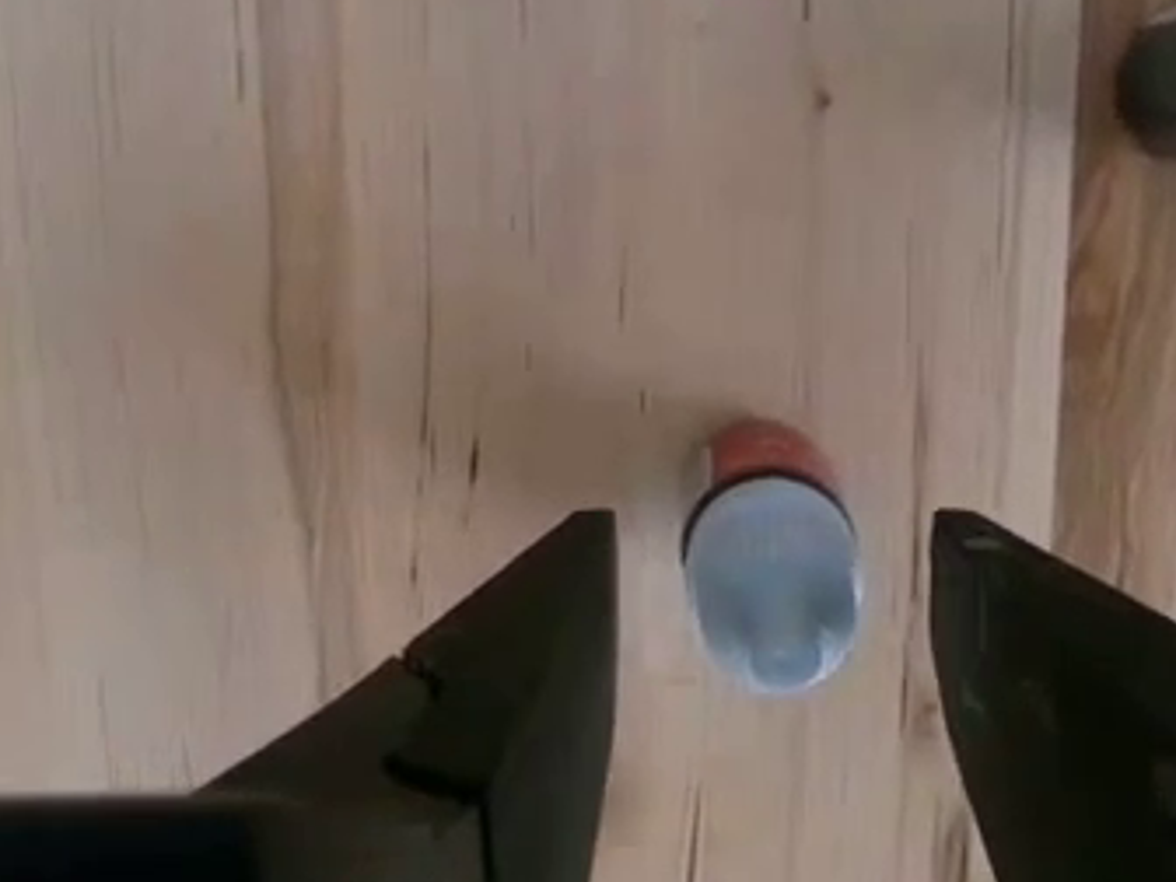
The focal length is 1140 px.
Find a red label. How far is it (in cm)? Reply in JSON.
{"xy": [764, 453], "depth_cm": 13.0}
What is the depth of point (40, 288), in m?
0.14
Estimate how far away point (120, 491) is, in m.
0.14
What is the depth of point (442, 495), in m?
0.14
